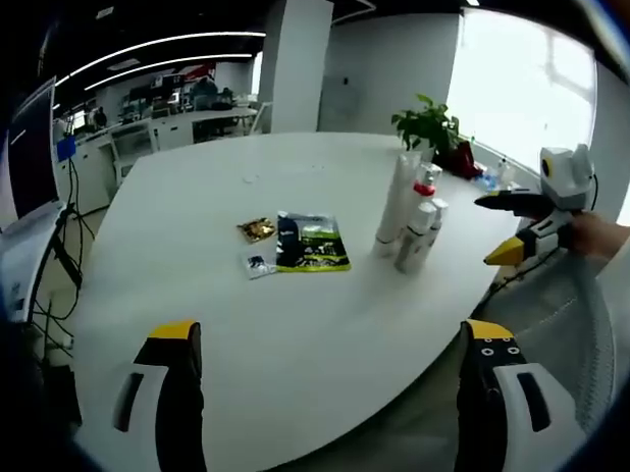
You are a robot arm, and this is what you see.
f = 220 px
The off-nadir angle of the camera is 52 deg.
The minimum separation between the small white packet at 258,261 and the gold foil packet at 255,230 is 0.01 m.
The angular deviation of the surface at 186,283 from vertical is 90 deg.
